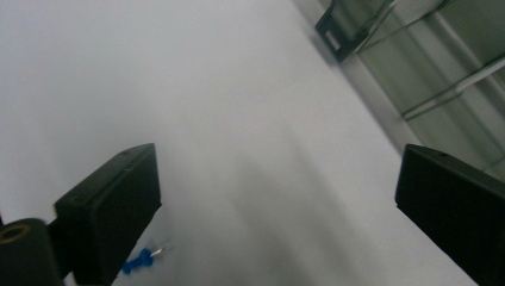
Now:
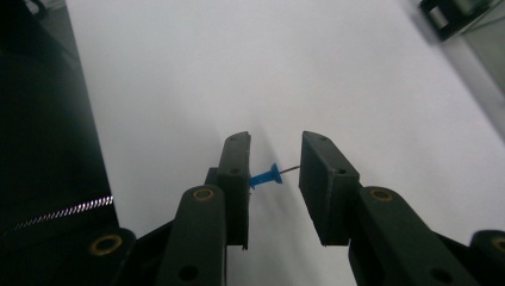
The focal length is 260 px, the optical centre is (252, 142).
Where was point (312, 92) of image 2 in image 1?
[218, 128]
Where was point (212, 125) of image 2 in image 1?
hidden
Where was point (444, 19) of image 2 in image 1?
[337, 43]
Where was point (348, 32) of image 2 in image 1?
[250, 61]
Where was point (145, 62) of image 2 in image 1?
[41, 116]
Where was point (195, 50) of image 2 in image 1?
[94, 97]
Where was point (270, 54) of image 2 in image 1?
[173, 92]
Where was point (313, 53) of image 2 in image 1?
[217, 86]
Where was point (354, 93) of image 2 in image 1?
[260, 124]
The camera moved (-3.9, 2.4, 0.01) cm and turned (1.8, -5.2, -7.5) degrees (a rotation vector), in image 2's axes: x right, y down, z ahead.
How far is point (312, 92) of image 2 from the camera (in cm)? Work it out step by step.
Same point in image 1: (218, 128)
Lens distortion: small
With the camera's turn undone = (218, 128) rotated by (-1.8, 5.2, 7.5) degrees = (243, 133)
Disparity in x = 243 - 312 = -69 px
Pixels from centre = 243 - 252 = -9 px
Depth = (focal length * move right - pixels from centre * move ahead) / disparity = (260 * (-3.9) - (-9) * 0.01) / (-69) = (-1014 - (-0.09)) / (-69) = -1013.91 / (-69) = 14.7 cm
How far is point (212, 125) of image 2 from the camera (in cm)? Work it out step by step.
Same point in image 1: hidden, so can't triangulate
Depth by eye ≈ 14.5 cm
